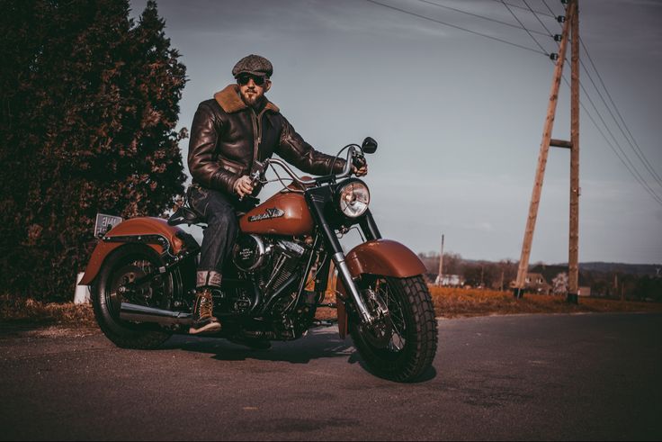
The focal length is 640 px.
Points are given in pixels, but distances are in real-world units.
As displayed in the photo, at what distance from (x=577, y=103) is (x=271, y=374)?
21996mm

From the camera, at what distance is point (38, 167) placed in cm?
915

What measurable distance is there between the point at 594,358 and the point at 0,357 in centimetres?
539

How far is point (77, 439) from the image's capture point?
8.98 ft

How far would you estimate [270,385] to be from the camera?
4090 millimetres

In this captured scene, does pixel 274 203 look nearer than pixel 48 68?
Yes

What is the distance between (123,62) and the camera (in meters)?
9.79

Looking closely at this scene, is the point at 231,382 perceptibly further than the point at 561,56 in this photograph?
No

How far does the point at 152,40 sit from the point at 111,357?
7012 mm

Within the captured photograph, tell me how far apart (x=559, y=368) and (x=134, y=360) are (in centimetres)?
355

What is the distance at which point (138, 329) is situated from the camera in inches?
214

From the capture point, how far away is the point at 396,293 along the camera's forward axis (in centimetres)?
432

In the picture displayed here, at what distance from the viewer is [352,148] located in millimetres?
4949

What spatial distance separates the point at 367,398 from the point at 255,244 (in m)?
1.51

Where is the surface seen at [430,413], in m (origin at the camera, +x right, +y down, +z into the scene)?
(0.54, 1.05, 3.50)

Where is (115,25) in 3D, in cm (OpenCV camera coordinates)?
(-334, -302, 996)

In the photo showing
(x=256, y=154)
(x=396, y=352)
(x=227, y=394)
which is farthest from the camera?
(x=256, y=154)

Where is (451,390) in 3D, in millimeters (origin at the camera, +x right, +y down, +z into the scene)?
(797, 1115, 4238)

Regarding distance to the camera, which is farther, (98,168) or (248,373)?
(98,168)

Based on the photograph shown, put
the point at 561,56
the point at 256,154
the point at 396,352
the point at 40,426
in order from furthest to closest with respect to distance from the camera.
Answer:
the point at 561,56 → the point at 256,154 → the point at 396,352 → the point at 40,426

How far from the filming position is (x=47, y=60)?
31.2 ft

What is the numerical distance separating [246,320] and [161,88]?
260 inches

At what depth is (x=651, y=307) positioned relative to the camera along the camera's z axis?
111ft
